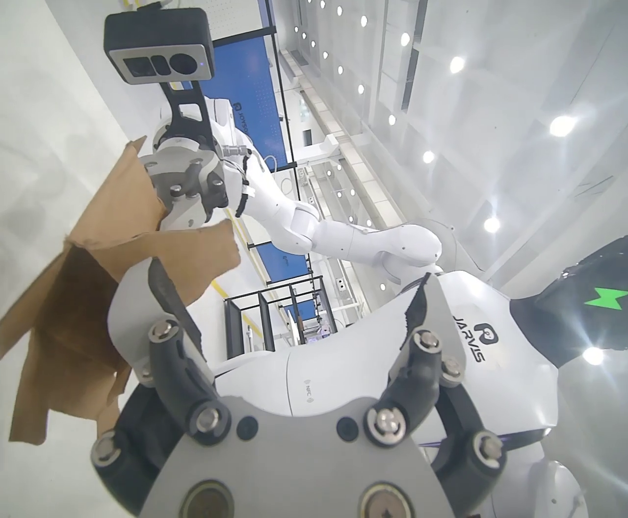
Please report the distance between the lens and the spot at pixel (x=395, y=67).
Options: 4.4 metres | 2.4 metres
4.4 metres
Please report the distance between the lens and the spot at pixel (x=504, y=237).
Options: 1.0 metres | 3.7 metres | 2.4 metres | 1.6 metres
3.7 metres
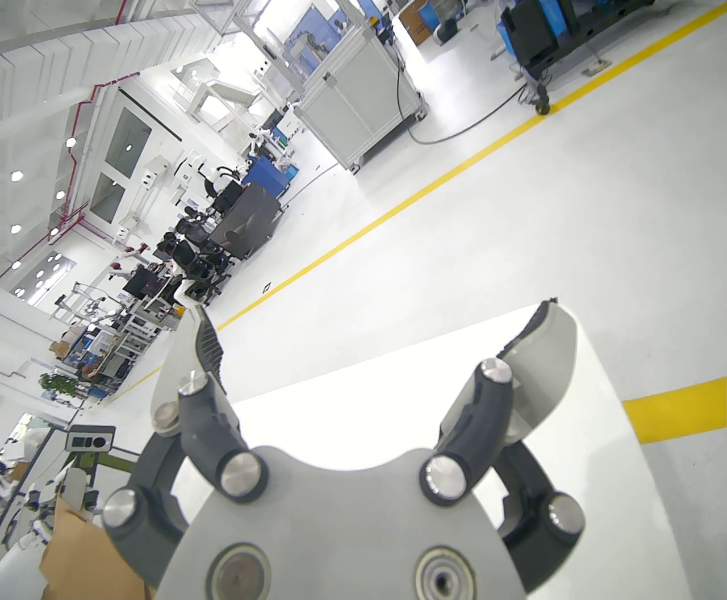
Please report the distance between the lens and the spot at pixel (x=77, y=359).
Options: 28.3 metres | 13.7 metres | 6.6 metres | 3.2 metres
3.2 metres
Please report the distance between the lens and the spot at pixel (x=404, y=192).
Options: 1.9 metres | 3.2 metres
1.9 metres
